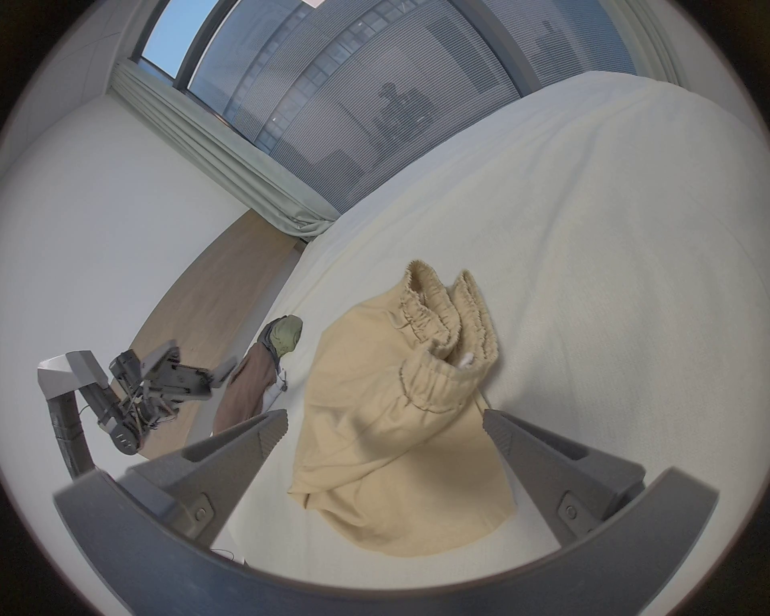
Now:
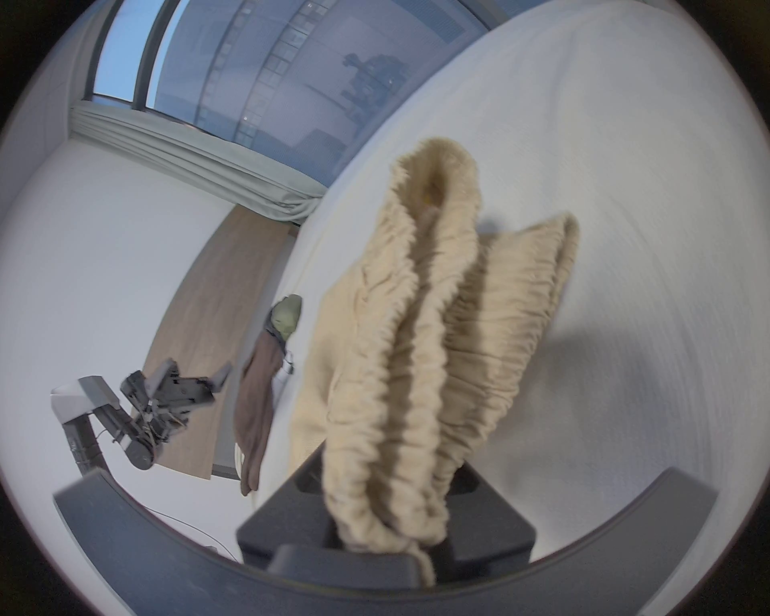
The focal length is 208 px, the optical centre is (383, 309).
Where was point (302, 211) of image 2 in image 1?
[312, 230]
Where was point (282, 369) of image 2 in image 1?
[275, 385]
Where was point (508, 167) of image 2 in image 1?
[496, 279]
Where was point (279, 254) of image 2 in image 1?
[281, 267]
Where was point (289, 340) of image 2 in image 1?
[283, 358]
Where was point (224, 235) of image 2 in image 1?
[233, 236]
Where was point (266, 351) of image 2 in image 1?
[260, 364]
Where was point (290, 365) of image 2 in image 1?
[283, 382]
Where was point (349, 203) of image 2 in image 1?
[361, 246]
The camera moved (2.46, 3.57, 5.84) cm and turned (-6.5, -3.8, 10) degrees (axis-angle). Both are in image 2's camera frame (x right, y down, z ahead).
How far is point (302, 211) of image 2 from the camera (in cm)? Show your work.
In image 1: (312, 230)
Lens distortion: too large to triangulate
Depth by eye ≈ 114.9 cm
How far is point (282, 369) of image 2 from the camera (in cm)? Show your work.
In image 1: (275, 385)
Lens distortion: too large to triangulate
Depth by eye ≈ 40.3 cm
